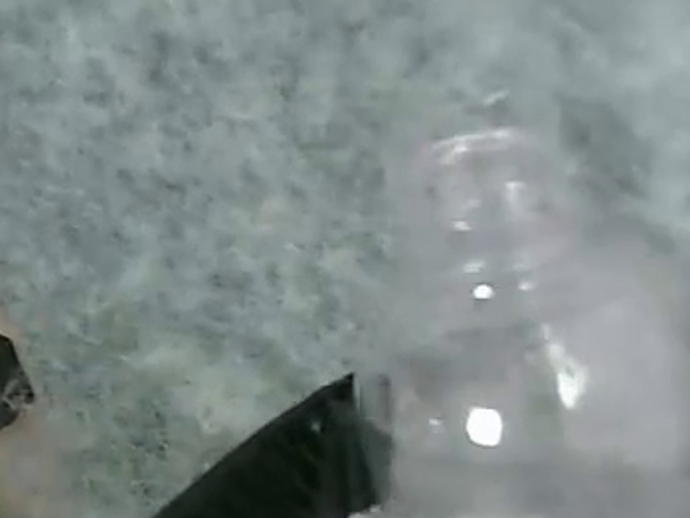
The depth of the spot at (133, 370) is 155 millimeters.
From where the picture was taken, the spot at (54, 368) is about 160 millimeters away.
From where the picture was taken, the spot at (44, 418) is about 167 millimeters away.
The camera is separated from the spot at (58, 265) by 147 millimeters.
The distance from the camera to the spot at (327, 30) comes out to 116 millimeters.
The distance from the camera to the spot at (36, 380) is 162 millimeters.
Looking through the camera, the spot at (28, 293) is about 152 millimeters away.
